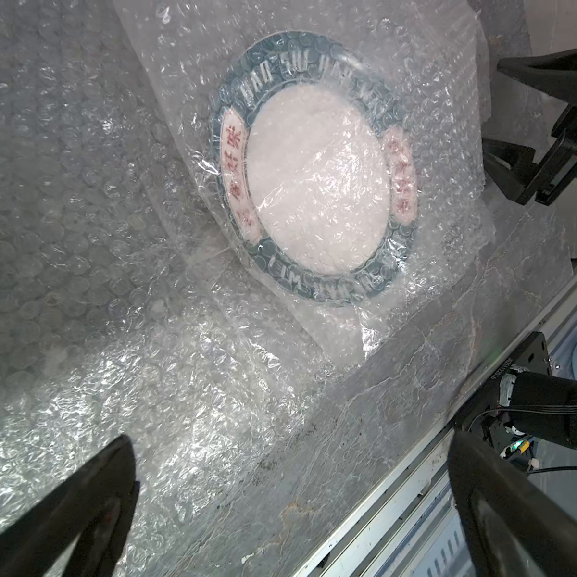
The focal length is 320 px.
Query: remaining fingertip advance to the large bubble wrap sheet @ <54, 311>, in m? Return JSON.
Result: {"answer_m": 0.071}
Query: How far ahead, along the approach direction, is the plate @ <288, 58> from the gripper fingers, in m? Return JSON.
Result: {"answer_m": 0.213}
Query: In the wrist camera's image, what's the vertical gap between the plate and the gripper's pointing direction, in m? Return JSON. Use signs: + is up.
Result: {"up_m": 0.117}
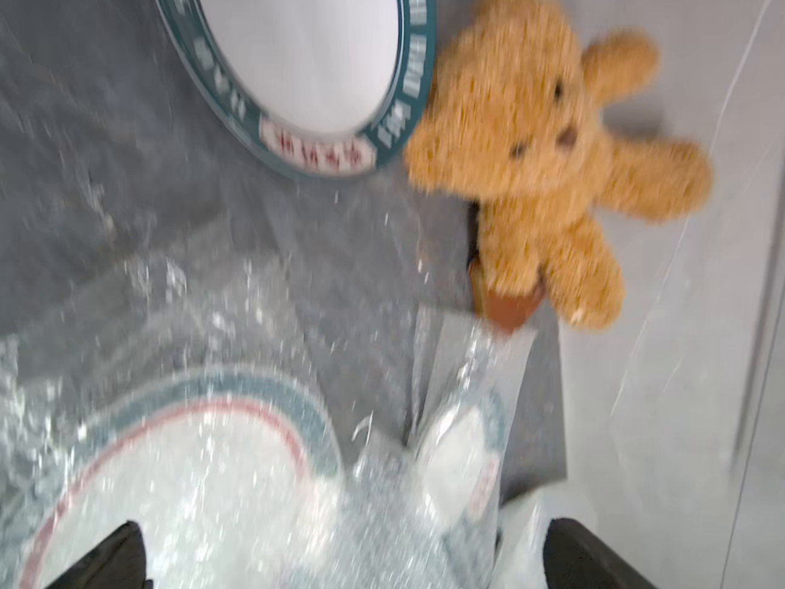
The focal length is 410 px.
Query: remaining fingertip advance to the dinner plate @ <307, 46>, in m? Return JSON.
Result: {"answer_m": 0.214}
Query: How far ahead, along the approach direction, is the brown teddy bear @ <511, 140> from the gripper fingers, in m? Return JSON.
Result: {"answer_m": 0.241}
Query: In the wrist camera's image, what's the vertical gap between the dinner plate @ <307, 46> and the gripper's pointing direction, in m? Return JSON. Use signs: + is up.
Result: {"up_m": 0.115}
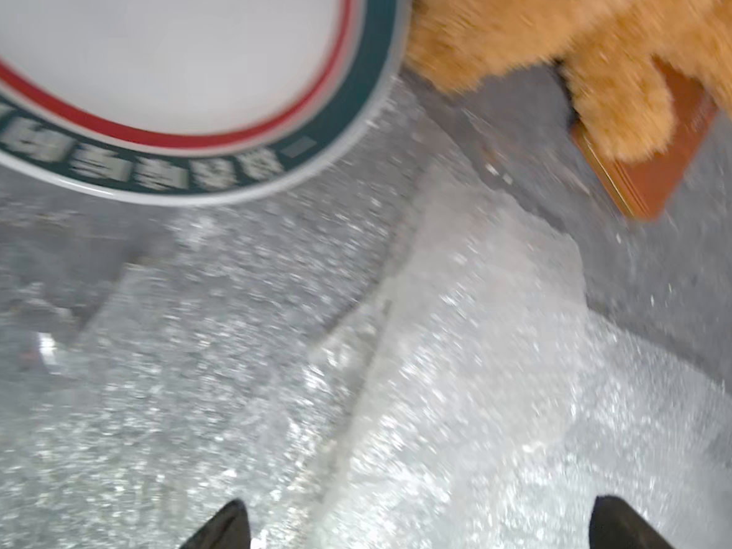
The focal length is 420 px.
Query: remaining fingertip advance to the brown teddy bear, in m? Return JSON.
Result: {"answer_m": 0.191}
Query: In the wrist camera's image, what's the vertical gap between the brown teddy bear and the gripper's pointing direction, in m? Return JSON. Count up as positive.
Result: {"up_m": 0.118}
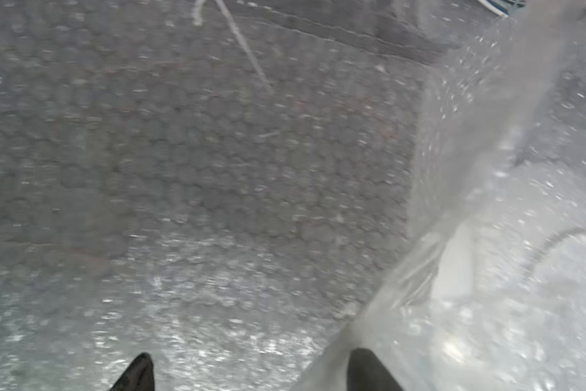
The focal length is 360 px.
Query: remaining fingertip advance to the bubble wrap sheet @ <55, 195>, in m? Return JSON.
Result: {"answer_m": 0.090}
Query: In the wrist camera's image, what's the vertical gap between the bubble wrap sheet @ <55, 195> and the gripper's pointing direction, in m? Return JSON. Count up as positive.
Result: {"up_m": 0.005}
